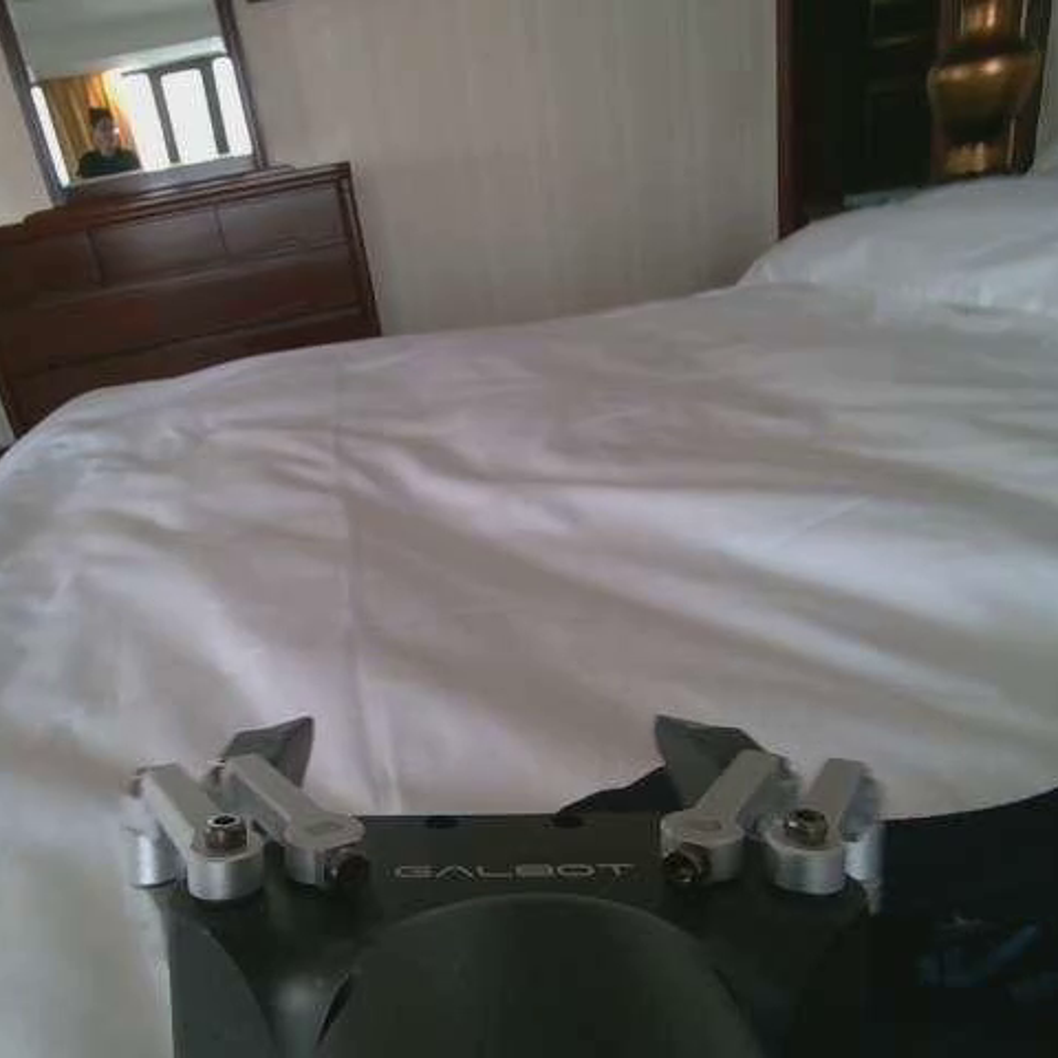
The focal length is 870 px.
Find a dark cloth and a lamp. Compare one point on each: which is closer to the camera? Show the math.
Dark cloth: at (95, 164), depth ≈ 276.8 cm
Lamp: at (981, 82), depth ≈ 183.2 cm
Compare the depths: 183.2 < 276.8
Closer: lamp
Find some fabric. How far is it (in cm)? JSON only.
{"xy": [825, 523], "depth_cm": 47.9}
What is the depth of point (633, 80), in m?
2.977
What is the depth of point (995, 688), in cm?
35.7
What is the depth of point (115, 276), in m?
2.492
